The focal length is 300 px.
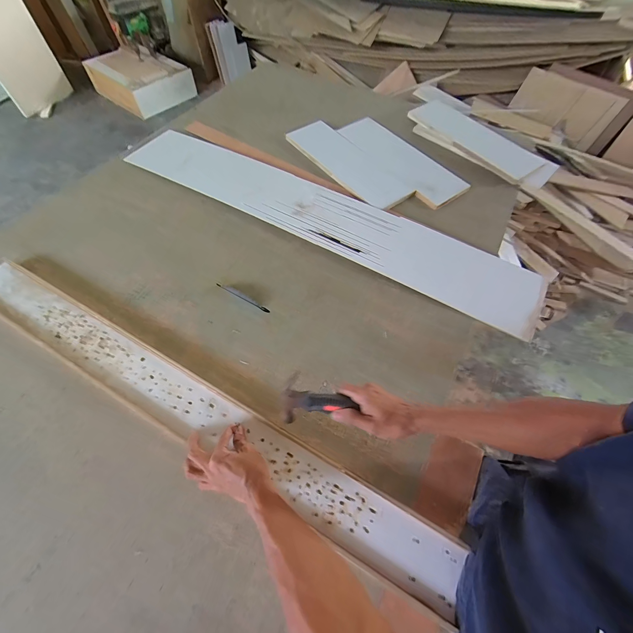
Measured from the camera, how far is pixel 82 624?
43.3 cm

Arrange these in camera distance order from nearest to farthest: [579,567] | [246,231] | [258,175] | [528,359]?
[579,567], [246,231], [258,175], [528,359]

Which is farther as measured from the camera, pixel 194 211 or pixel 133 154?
pixel 133 154

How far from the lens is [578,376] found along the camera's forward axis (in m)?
1.399

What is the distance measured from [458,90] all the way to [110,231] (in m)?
2.282

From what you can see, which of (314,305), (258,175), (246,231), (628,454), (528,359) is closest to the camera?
(628,454)

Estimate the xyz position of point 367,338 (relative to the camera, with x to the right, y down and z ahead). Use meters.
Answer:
(0.115, 0.050, 0.670)

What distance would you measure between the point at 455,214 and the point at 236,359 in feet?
2.509

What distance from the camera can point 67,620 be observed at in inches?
17.12

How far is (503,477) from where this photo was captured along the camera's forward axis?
0.498 m

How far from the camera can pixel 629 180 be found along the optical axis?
1602 mm

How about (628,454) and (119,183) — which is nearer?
(628,454)

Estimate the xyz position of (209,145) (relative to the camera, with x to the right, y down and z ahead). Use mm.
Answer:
(-363, -578, 1004)

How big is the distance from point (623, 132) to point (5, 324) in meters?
2.545

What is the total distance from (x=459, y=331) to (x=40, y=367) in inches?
35.26

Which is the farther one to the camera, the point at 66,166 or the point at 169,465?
the point at 66,166

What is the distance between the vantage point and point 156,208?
842 millimetres

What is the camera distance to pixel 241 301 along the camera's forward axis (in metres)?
0.714

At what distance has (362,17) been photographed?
1.963 metres

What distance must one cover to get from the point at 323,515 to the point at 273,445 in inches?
5.49

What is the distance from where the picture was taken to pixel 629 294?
1602 millimetres

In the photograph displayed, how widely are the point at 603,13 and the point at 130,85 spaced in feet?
9.351

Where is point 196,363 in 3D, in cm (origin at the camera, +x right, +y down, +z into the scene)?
(-25.5, 10.0, 62.9)
